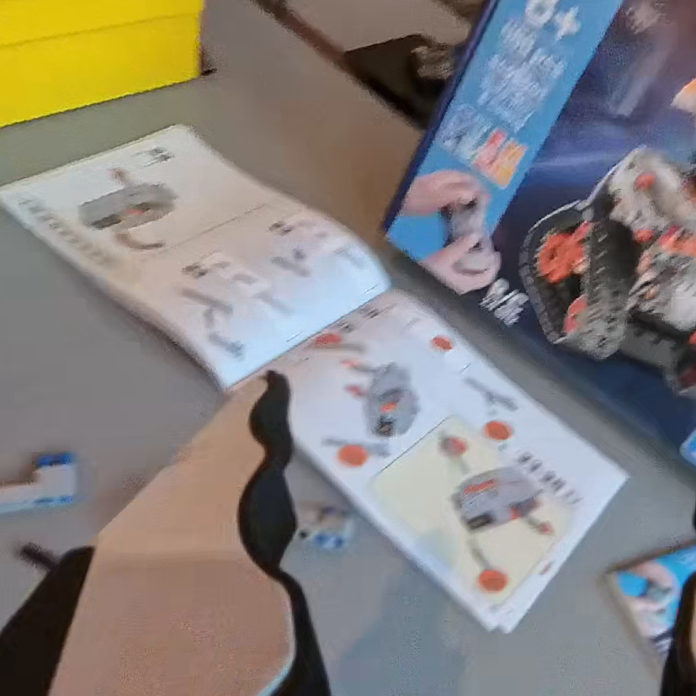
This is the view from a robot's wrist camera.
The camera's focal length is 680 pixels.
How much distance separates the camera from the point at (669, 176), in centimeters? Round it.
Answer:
33 centimeters
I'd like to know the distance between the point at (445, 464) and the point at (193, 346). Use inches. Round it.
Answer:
5 inches
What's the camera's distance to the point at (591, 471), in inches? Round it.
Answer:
14 inches
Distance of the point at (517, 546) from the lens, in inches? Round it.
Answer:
13 inches
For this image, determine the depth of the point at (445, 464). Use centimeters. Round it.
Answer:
35 centimeters
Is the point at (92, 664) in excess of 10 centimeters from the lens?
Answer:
No
